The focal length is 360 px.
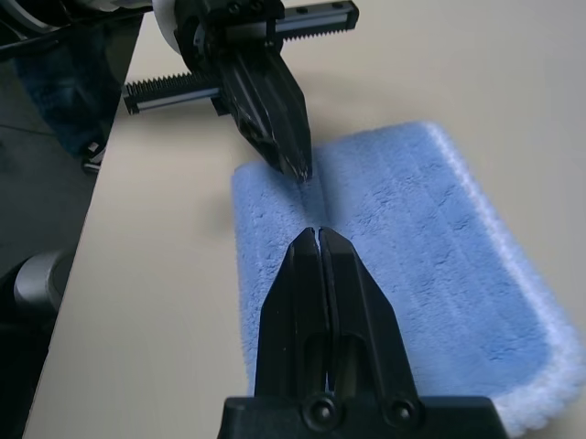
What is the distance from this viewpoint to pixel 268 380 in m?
0.077

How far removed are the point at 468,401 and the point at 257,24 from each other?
19.2 centimetres

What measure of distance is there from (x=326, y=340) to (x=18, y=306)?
379 millimetres

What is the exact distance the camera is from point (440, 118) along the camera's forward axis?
0.826ft

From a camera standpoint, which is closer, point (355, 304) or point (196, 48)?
point (355, 304)

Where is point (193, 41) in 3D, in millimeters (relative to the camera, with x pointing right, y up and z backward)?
(-55, 103, -207)

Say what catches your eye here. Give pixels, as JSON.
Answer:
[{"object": "towel", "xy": [411, 228]}]

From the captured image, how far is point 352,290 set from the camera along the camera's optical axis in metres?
0.097

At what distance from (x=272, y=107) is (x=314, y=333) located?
11.7 centimetres

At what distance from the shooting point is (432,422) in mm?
62

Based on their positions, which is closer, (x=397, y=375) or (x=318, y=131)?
(x=397, y=375)

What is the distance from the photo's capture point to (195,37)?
0.668 ft

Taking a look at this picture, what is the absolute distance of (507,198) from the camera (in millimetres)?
209

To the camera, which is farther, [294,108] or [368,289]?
[294,108]

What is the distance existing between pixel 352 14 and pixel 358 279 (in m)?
0.174

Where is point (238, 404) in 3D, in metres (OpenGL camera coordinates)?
(-0.009, -0.033, -0.064)

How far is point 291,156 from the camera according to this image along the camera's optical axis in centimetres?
16.7

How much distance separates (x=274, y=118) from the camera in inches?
6.59
